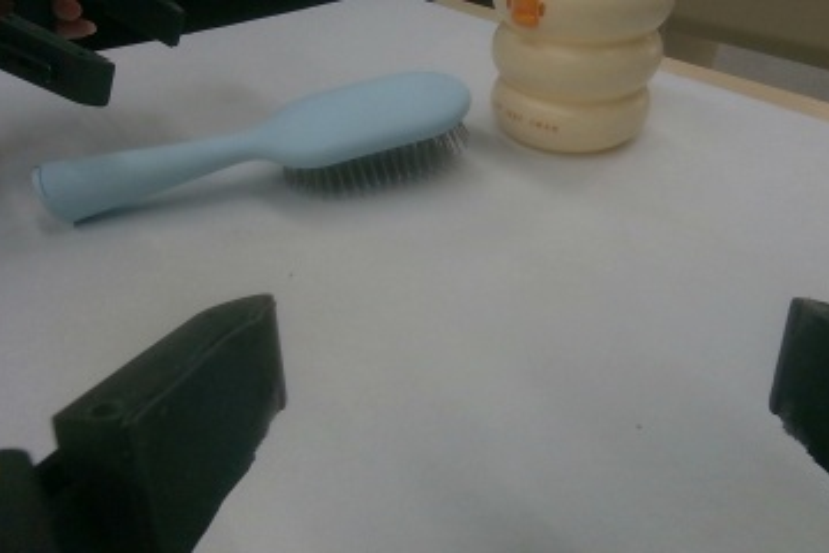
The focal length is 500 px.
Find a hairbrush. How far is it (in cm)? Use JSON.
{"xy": [323, 127], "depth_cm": 25.8}
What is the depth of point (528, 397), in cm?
18.2
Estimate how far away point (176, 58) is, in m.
0.44
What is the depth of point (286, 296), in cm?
21.9
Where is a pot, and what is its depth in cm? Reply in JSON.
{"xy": [579, 79], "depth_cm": 28.0}
